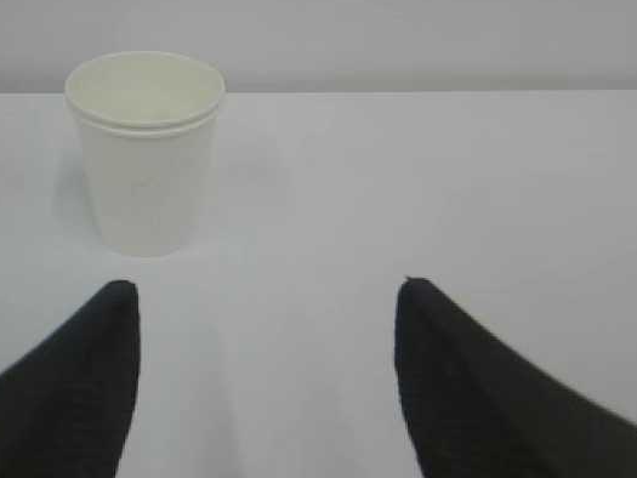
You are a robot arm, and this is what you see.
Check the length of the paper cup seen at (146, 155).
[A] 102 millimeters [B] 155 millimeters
[A] 102 millimeters
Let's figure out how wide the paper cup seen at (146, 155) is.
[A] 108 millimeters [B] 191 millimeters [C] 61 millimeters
[C] 61 millimeters
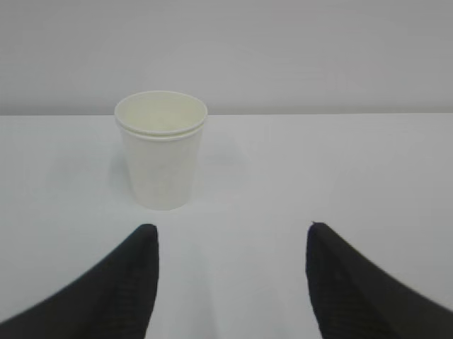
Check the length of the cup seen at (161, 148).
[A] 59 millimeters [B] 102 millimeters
[B] 102 millimeters
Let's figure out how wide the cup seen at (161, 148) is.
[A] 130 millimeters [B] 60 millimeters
[B] 60 millimeters
